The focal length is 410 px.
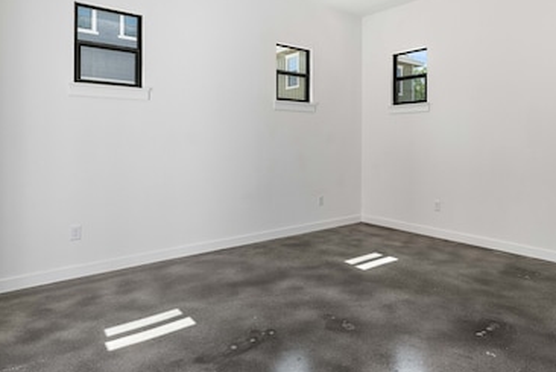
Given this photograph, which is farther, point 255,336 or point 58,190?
point 58,190

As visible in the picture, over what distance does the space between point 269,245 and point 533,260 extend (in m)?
2.85

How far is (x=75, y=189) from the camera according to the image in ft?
12.8

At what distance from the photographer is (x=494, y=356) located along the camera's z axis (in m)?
2.33

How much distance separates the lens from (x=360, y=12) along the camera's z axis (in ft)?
18.7

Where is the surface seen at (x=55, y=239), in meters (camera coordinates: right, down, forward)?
(-1.89, 0.42, 3.86)

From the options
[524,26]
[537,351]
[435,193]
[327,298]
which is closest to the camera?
[537,351]

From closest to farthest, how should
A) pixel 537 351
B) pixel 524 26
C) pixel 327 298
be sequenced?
1. pixel 537 351
2. pixel 327 298
3. pixel 524 26

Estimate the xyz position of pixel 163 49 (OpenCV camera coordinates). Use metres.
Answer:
(-1.17, -1.43, 4.21)

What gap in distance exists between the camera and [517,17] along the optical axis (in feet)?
13.2

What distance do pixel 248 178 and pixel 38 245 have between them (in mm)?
2109

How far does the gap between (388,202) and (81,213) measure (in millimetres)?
3788

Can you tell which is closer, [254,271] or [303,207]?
[254,271]

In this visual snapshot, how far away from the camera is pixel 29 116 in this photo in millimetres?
3632

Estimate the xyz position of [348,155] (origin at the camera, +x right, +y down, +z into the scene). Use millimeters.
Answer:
(1057, -466, 5925)

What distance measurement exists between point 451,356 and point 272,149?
10.8 ft

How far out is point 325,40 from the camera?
18.0 feet

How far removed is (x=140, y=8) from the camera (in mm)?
4027

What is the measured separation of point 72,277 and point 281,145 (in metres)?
2.58

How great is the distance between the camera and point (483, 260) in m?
4.11

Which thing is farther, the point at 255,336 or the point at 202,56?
the point at 202,56

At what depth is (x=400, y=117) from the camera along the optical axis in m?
5.45

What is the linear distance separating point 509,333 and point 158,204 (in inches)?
130
